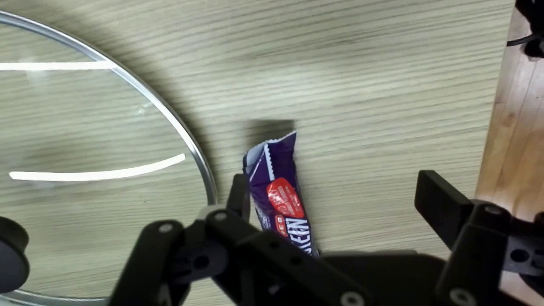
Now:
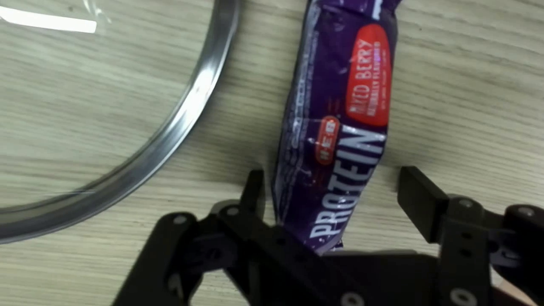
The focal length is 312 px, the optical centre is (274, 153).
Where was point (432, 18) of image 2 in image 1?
[314, 141]
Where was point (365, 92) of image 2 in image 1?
[284, 208]
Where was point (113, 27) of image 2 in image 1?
[159, 201]
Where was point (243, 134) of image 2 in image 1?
hidden
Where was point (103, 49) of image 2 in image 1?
[159, 210]
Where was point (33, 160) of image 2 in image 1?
hidden
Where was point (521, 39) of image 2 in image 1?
[375, 131]
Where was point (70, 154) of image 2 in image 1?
hidden
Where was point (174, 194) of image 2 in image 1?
hidden
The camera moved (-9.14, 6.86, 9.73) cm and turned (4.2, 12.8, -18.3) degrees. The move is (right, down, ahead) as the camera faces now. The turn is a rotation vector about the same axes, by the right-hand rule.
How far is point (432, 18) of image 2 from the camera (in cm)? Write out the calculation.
Same point in image 1: (314, 141)
Lens distortion: small
With the camera's turn undone = (314, 141) rotated by (-4.2, -12.8, 18.3) degrees = (243, 166)
Shift in x = 243 - 432 = -189 px
Pixels from centre = 243 - 274 = -31 px
Depth = (focal length * move right - pixels from centre * move ahead) / shift = (312 * (-9.14) - (-31) * 9.73) / (-189) = (-2851.68 - (-301.63)) / (-189) = -2550.05 / (-189) = 13.5 cm
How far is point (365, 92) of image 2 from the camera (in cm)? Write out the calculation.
Same point in image 1: (284, 208)
Lens distortion: small
With the camera's turn undone = (284, 208) rotated by (-4.2, -12.8, 18.3) degrees = (192, 222)
Shift in x = 192 - 365 = -173 px
Pixels from centre = 192 - 274 = -82 px
Depth = (focal length * move right - pixels from centre * move ahead) / shift = (312 * (-9.14) - (-82) * 9.73) / (-173) = (-2851.68 - (-797.86)) / (-173) = -2053.82 / (-173) = 11.9 cm
